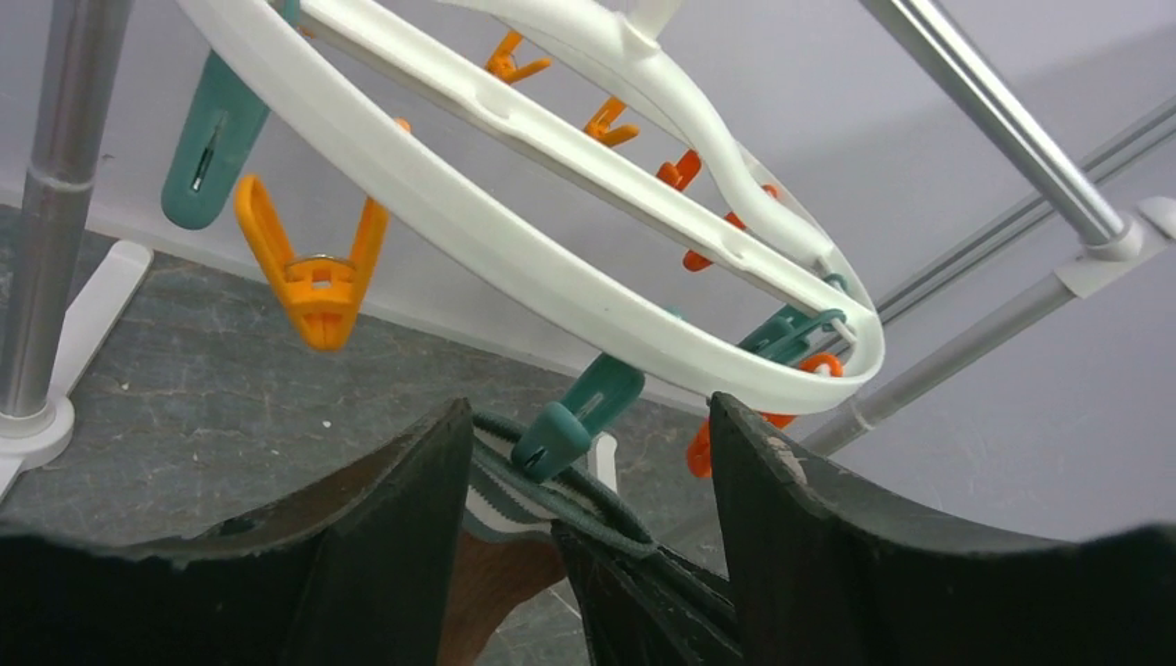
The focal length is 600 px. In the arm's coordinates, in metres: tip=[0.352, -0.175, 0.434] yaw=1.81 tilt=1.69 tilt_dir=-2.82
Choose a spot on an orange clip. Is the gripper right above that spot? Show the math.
Orange clip: at (823, 360)
Spot straight below the gripper: (576, 421)
Gap right in the image ≈ 0.101 m
Gap up in the image ≈ 0.066 m
Image right, in the arm's axes = (cos(yaw), sin(yaw)) = (cos(1.81), sin(1.81)) = (-0.237, 0.972)
Image up, in the arm's axes = (-sin(yaw), cos(yaw)) = (-0.972, -0.237)
Move = gap right × image right + gap up × image up = 0.101 × (-0.237, 0.972) + 0.066 × (-0.972, -0.237) = (-0.088, 0.083) m
Target = tip + move = (0.352, -0.175) + (-0.088, 0.083) = (0.264, -0.092) m
Distance to move = √((-0.088)² + 0.083²) = 0.121 m
Lined up (within 0.02 m)? 0.121 ≥ 0.02, so no
